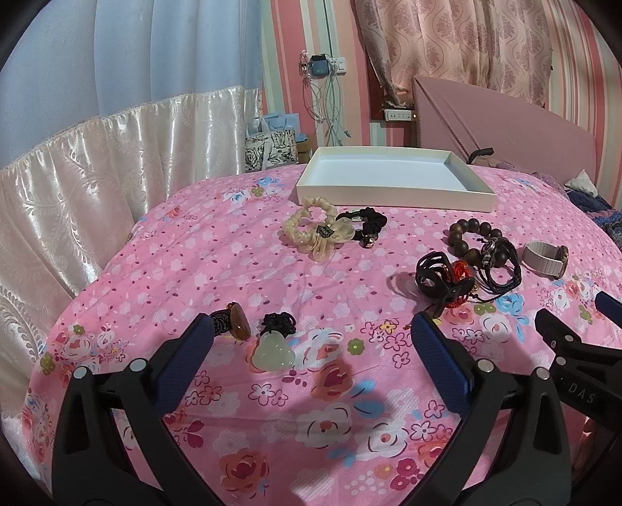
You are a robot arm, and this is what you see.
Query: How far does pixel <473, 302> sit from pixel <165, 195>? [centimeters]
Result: 63.3 centimeters
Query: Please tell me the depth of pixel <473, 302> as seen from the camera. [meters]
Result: 0.187 meters
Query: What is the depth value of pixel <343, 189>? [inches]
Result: 13.2 inches
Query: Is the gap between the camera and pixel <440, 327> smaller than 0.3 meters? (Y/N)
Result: Y
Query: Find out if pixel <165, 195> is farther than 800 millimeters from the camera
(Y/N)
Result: N
